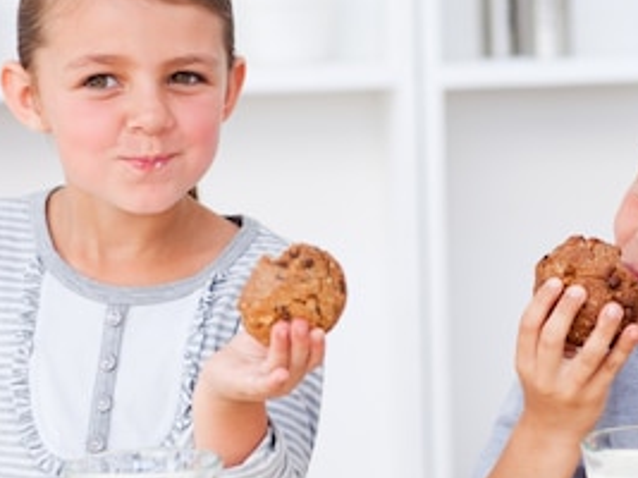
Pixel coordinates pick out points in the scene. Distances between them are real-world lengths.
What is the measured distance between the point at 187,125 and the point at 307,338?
0.36 m

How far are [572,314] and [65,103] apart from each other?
46cm

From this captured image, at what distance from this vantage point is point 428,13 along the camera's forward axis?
2.71m

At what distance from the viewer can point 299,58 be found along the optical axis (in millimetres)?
2786

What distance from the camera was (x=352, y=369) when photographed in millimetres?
2968

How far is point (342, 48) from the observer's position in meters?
2.94

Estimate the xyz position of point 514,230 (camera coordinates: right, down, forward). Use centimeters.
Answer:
(27, -1, 298)

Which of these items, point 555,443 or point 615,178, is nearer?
point 555,443

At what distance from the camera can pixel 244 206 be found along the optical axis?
117 inches

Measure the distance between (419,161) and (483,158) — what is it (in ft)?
0.79

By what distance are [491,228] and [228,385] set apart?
5.53ft

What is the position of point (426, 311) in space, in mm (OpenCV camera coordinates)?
(139, 94, 2753)

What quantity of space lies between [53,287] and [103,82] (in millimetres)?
213

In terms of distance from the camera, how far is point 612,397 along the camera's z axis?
5.49ft

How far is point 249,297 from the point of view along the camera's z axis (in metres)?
1.29

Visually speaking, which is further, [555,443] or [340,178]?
[340,178]

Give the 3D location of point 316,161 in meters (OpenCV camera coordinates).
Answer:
(0.00, -0.11, 2.96)

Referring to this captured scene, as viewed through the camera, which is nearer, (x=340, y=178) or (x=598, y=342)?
(x=598, y=342)

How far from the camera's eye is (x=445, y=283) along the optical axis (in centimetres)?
274

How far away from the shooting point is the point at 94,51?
1.61m

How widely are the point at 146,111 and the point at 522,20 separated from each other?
4.37 ft
